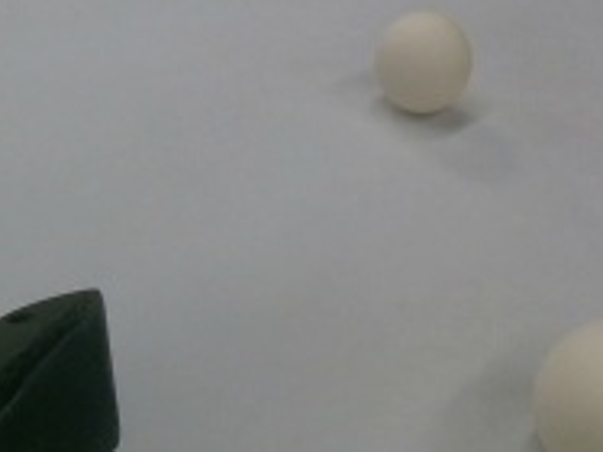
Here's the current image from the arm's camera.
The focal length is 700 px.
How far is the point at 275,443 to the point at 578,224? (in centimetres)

About 13.6 centimetres

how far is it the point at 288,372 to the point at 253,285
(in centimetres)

About 3.4 centimetres

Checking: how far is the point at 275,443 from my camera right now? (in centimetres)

About 16.1 centimetres

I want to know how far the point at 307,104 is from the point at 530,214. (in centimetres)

About 10.3 centimetres

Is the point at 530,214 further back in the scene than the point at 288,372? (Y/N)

Y

